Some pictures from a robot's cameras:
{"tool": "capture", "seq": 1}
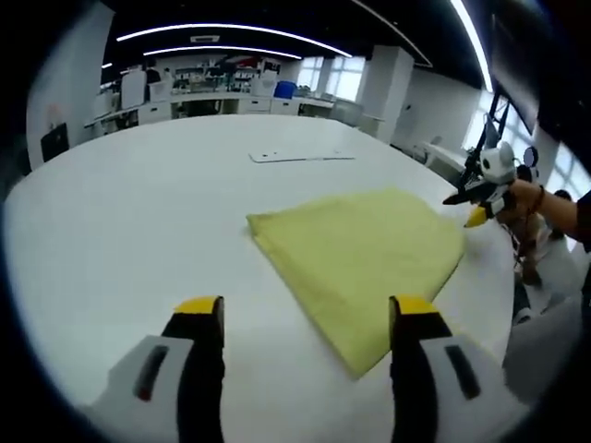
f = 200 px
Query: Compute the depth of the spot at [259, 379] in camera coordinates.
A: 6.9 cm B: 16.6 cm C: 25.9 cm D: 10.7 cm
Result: D: 10.7 cm
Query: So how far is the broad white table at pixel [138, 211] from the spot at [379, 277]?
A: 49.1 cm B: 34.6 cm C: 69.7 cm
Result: B: 34.6 cm
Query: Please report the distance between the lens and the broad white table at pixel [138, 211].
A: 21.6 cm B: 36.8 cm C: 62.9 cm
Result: A: 21.6 cm
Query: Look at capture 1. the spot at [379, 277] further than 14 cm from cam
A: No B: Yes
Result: B: Yes
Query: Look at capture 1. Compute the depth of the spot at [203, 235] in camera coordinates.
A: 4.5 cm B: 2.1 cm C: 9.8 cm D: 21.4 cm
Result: D: 21.4 cm
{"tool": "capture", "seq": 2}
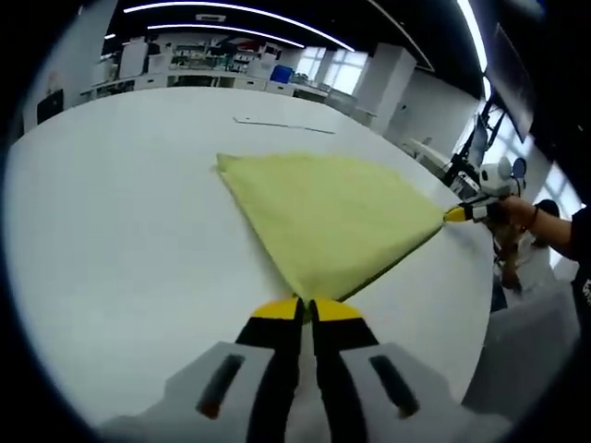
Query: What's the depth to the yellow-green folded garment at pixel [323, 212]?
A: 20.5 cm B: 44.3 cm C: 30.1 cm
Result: A: 20.5 cm
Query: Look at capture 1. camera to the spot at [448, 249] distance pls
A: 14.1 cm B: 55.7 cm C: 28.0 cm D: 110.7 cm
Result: C: 28.0 cm
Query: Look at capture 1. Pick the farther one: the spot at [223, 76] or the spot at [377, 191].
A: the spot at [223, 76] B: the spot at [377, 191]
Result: A: the spot at [223, 76]
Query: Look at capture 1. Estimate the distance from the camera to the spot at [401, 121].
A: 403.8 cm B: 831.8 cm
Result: A: 403.8 cm
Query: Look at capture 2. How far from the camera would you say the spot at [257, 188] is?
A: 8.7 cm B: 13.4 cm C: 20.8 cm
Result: C: 20.8 cm
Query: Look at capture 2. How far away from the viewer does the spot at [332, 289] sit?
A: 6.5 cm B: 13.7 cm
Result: B: 13.7 cm
